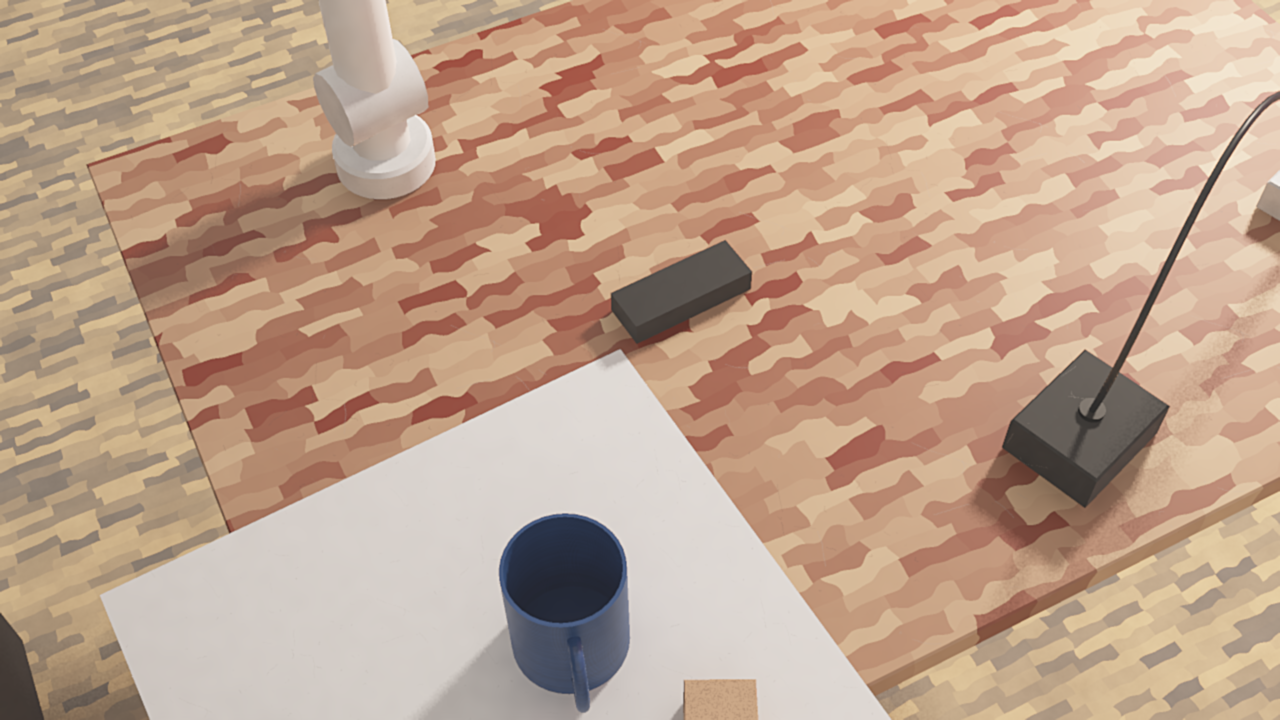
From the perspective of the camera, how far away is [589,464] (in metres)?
1.202

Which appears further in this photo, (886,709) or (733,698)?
(886,709)

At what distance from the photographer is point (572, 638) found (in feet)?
3.297

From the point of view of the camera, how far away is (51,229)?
7.840 ft

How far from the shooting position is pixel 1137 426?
1.166 meters

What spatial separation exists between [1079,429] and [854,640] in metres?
0.254

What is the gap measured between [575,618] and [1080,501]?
41.5 cm

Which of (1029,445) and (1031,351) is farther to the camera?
(1031,351)

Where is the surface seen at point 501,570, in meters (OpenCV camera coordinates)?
(-0.097, 0.148, 1.020)

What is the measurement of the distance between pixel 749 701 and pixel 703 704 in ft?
0.107

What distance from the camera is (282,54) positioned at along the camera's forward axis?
2639mm

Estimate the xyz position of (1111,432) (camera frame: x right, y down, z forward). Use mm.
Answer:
(377, 58, 1163)

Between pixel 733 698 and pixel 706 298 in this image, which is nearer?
pixel 733 698

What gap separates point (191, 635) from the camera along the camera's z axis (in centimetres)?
111.4

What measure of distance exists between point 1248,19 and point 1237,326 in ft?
1.388

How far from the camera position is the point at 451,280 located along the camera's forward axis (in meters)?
1.324

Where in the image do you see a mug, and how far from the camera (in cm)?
[566, 589], 112.9 cm

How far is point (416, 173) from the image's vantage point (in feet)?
4.509
